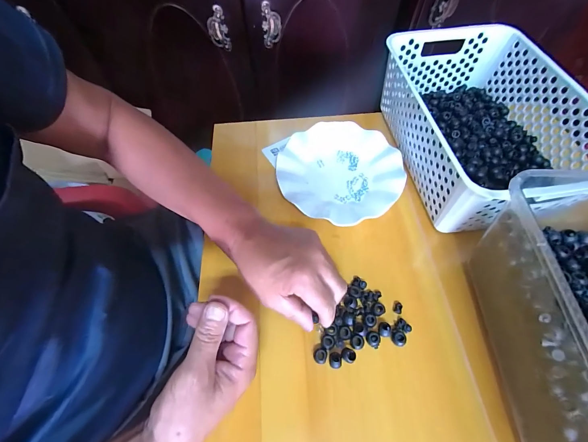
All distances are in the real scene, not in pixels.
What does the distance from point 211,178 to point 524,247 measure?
330 millimetres

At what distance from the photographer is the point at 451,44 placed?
0.45 m

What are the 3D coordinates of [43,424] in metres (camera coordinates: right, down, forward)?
(-0.198, 0.161, 0.223)

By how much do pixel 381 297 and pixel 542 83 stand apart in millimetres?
378

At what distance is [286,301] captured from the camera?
28.9cm

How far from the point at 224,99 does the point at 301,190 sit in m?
0.45

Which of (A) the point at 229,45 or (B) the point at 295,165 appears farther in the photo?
(A) the point at 229,45

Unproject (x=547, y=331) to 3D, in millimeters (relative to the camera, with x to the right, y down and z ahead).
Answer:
(202, 88, 224)

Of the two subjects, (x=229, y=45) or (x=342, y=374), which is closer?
(x=342, y=374)

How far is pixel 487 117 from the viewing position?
0.45m

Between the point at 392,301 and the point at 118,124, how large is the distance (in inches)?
14.65

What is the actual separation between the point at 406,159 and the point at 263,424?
1.285 ft

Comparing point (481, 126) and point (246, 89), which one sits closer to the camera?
point (481, 126)

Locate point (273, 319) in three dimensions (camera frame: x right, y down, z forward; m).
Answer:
(-0.025, 0.118, 0.338)

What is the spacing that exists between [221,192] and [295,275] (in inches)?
5.01

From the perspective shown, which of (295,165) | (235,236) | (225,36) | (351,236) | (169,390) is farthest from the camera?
(225,36)

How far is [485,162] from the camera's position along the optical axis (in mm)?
402

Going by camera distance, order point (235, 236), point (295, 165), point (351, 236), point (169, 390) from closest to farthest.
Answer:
point (169, 390), point (235, 236), point (351, 236), point (295, 165)

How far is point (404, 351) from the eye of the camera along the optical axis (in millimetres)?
310

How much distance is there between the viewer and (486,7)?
0.57m

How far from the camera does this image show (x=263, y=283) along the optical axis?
0.27 m

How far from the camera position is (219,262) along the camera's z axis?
0.36 meters

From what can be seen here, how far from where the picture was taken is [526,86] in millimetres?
418
